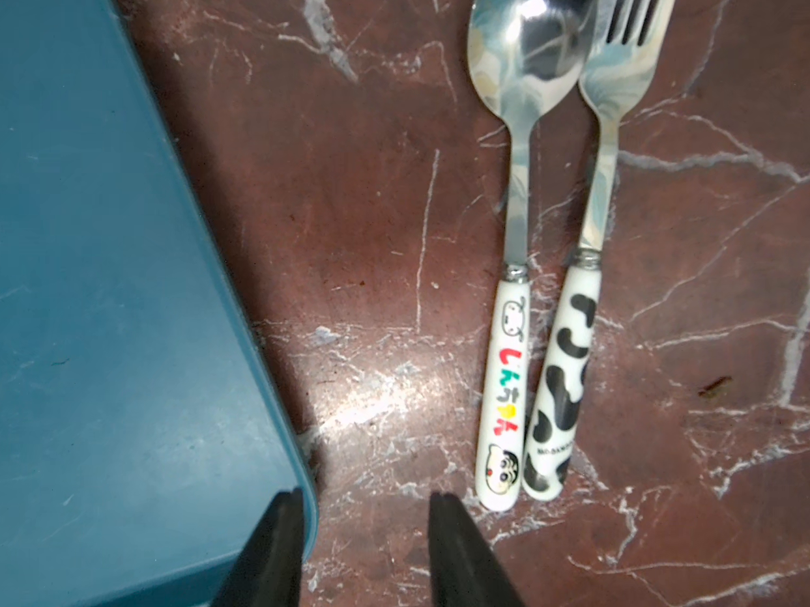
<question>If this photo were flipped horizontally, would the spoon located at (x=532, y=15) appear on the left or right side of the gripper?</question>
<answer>left</answer>
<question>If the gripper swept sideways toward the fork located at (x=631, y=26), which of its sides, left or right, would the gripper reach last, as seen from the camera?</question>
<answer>right</answer>
